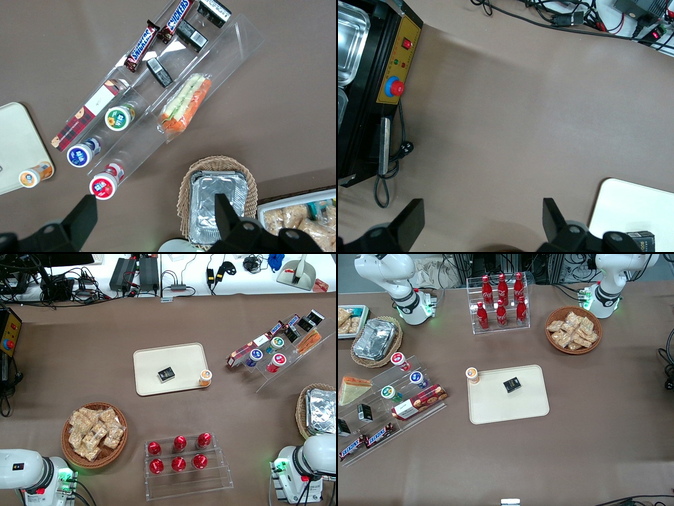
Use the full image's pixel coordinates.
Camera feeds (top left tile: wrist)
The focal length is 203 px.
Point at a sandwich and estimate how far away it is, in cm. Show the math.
Location: (185, 108)
Edge pixels: (171, 97), (195, 113)
Apparent size = sqrt((195 - 171)**2 + (113 - 97)**2) = 29 px
Actual size ~ 5.7 cm
Depth = focal length * actual size / apparent size = 203 * 5.7 / 29 = 39.9 cm
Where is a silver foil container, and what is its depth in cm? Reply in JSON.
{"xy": [204, 204], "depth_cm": 60.7}
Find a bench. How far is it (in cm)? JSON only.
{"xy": [63, 58], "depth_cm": 59.9}
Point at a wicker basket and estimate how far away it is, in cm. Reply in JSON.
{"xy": [210, 165], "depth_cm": 60.8}
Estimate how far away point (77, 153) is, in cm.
47.0
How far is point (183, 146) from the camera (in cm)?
63.3
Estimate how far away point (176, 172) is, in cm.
64.9
